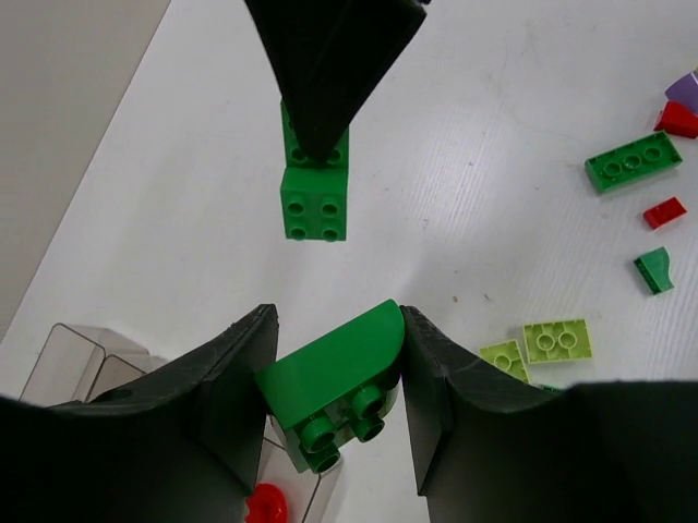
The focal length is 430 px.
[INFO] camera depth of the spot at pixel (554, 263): 0.36 m
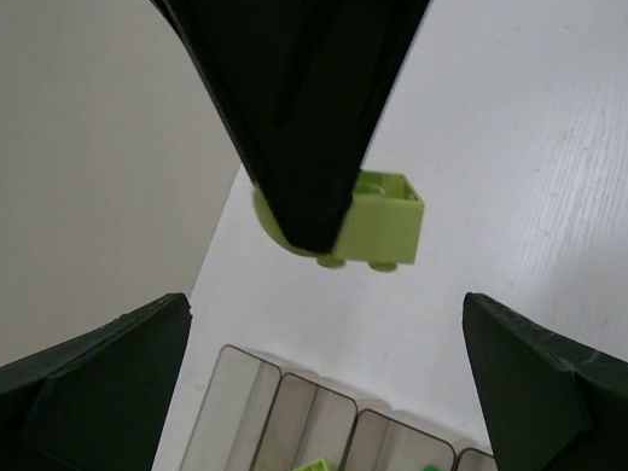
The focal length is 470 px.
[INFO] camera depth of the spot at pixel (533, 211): 0.38 m
